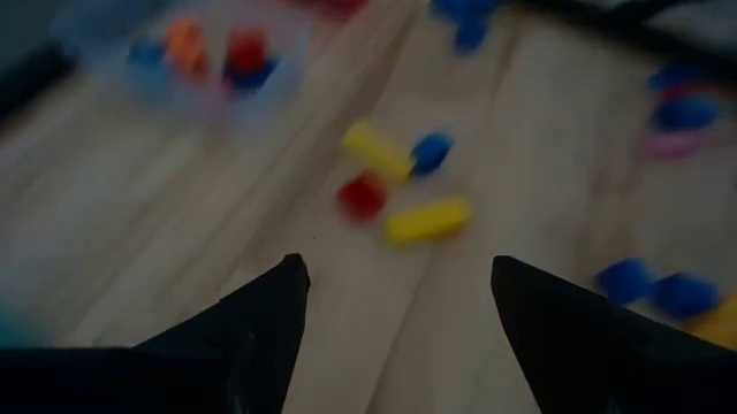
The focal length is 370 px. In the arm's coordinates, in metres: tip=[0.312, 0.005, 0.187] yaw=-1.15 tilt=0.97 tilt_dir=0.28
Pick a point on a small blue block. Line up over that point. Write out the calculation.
Small blue block: pixel (686, 297)
Going straight down, the gripper lands at: (334, 387)
Gap right in the image ≈ 0.289 m
Gap up in the image ≈ 0.070 m
Image right, in the arm's axes = (cos(yaw), sin(yaw)) = (cos(-1.15), sin(-1.15)) = (0.408, -0.913)
Image up, in the arm's axes = (-sin(yaw), cos(yaw)) = (0.913, 0.408)
Move = gap right * image right + gap up * image up = 0.289 * (0.408, -0.913) + 0.070 * (0.913, 0.408) = (0.182, -0.235) m
New position = tip + move = (0.312, 0.005) + (0.182, -0.235) = (0.494, -0.230) m
Length of the move = sqrt(0.182^2 + (-0.235)^2) = 0.297 m
Lined up already (within 0.02 m)? 0.297 >= 0.02, so no
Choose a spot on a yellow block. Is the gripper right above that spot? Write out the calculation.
Yellow block: pixel (418, 224)
Going straight down, the gripper lands at: (334, 387)
Gap right in the image ≈ 0.062 m
Gap up in the image ≈ 0.126 m
Image right, in the arm's axes = (cos(yaw), sin(yaw)) = (cos(-1.15), sin(-1.15)) = (0.408, -0.913)
Image up, in the arm's axes = (-sin(yaw), cos(yaw)) = (0.913, 0.408)
Move = gap right * image right + gap up * image up = 0.062 * (0.408, -0.913) + 0.126 * (0.913, 0.408) = (0.140, -0.005) m
New position = tip + move = (0.312, 0.005) + (0.140, -0.005) = (0.452, 0.000) m
Length of the move = sqrt(0.140^2 + (-0.005)^2) = 0.140 m
Lined up (within 0.02 m)? 0.140 >= 0.02, so no
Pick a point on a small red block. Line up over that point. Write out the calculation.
Small red block: pixel (362, 194)
Going straight down, the gripper lands at: (334, 387)
Gap right in the image ≈ 0.011 m
Gap up in the image ≈ 0.145 m
Image right, in the arm's axes = (cos(yaw), sin(yaw)) = (cos(-1.15), sin(-1.15)) = (0.408, -0.913)
Image up, in the arm's axes = (-sin(yaw), cos(yaw)) = (0.913, 0.408)
Move = gap right * image right + gap up * image up = 0.011 * (0.408, -0.913) + 0.145 * (0.913, 0.408) = (0.137, 0.049) m
New position = tip + move = (0.312, 0.005) + (0.137, 0.049) = (0.449, 0.054) m
Length of the move = sqrt(0.137^2 + 0.049^2) = 0.145 m
Lined up already (within 0.02 m)? 0.145 >= 0.02, so no
